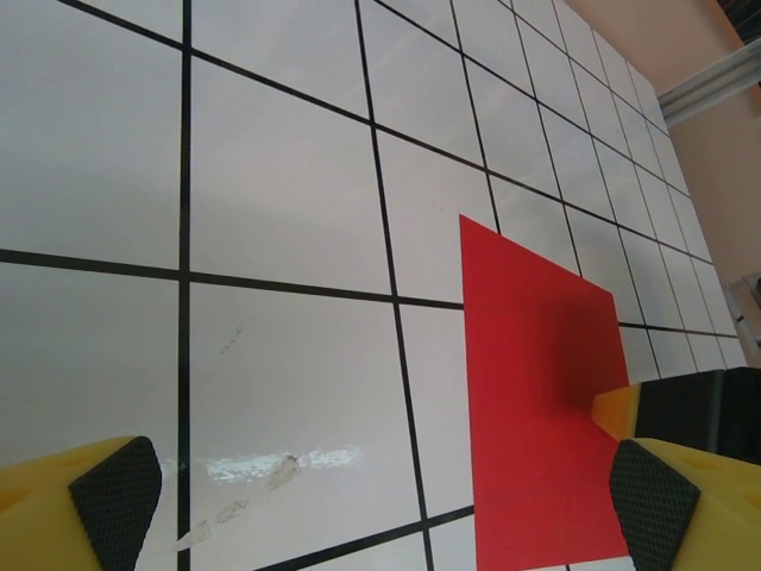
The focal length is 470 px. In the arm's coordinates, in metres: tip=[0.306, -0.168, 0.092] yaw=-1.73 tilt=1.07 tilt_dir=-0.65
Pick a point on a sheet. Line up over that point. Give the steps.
Sheet: pixel (535, 394)
Going straight down, the gripper lands at: (217, 475)
Error right in the picture ≈ 0.186 m
Error up in the picture ≈ 0.050 m
Picture right, in the arm's axes = (cos(yaw), sin(yaw)) = (cos(-1.73), sin(-1.73)) = (-0.159, -0.987)
Picture up, in the arm's axes = (-sin(yaw), cos(yaw)) = (0.987, -0.159)
Move = error right * picture right + error up * picture up = 0.186 * (-0.159, -0.987) + 0.050 * (0.987, -0.159) = (0.020, -0.192) m
Target = tip + move = (0.306, -0.168) + (0.020, -0.192) = (0.326, -0.360) m
Length of the move = sqrt(0.020^2 + (-0.192)^2) = 0.193 m
Already lined up (within 0.02 m)? 0.193 >= 0.02, so no
